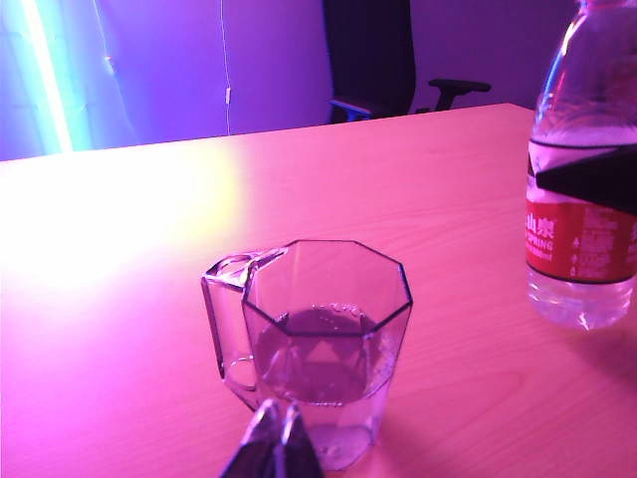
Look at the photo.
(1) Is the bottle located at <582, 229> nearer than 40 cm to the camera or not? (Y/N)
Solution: Y
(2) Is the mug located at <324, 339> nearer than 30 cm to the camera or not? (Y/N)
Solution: Y
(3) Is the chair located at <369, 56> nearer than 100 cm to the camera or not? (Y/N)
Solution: N
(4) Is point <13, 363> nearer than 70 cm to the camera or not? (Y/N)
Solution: Y
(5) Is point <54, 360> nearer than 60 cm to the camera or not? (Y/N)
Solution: Y
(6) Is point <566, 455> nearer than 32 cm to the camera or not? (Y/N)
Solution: Y
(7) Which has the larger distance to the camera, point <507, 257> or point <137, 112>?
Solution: point <137, 112>
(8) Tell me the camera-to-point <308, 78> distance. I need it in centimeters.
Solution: 203.2 cm
